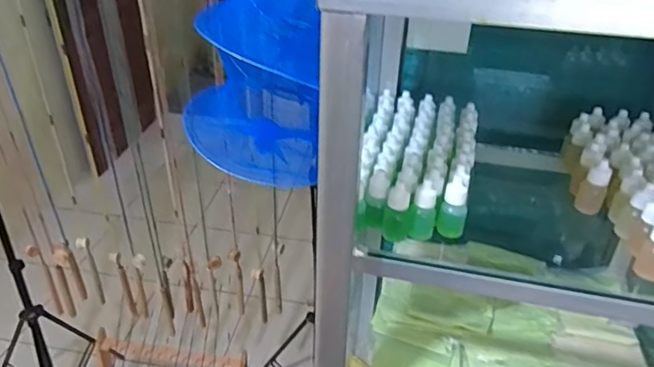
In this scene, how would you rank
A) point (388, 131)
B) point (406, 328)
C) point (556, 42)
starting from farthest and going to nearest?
1. point (556, 42)
2. point (406, 328)
3. point (388, 131)

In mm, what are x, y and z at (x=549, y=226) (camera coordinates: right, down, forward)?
(331, 65, 753)

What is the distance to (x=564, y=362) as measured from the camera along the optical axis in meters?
0.578

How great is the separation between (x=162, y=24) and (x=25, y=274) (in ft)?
2.640

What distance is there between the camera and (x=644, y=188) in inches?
17.15

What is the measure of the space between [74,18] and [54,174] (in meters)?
0.377

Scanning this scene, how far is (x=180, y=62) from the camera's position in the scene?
40.47 inches

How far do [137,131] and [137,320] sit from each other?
658 millimetres

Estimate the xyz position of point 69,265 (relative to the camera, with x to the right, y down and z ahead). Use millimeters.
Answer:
(-670, 214, 1313)

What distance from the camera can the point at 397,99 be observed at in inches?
23.32

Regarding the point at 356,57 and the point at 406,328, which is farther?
the point at 406,328

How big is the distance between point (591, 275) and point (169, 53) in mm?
844

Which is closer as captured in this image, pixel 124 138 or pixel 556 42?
pixel 556 42

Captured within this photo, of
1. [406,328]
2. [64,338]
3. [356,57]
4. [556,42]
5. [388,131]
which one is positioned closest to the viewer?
[356,57]

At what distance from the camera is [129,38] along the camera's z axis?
3.235 feet

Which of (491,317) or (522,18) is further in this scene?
(491,317)

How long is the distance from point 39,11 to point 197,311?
0.869m

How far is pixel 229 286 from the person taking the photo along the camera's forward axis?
142.7 cm

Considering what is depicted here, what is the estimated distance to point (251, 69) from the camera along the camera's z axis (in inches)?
26.83

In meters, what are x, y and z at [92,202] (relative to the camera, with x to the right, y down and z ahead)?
(-0.563, 0.046, 1.213)

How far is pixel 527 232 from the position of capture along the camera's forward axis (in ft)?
2.449

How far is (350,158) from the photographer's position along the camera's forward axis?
360 millimetres

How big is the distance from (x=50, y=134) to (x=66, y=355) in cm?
109.5
